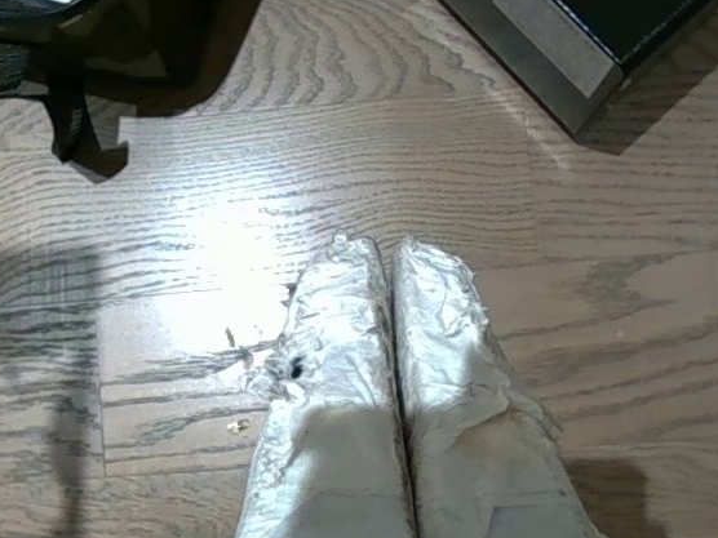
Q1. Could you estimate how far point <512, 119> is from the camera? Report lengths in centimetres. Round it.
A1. ~62 cm

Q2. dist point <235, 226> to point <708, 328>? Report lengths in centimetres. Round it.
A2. ~35 cm

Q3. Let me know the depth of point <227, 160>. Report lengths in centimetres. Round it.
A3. ~62 cm

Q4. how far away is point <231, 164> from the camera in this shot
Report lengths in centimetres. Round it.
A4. ~62 cm

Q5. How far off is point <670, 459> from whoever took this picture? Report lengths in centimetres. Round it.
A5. ~59 cm

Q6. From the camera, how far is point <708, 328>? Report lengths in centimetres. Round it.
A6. ~60 cm

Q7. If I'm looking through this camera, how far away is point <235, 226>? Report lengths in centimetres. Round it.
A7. ~61 cm

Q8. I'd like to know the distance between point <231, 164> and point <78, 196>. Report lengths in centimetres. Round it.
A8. ~12 cm

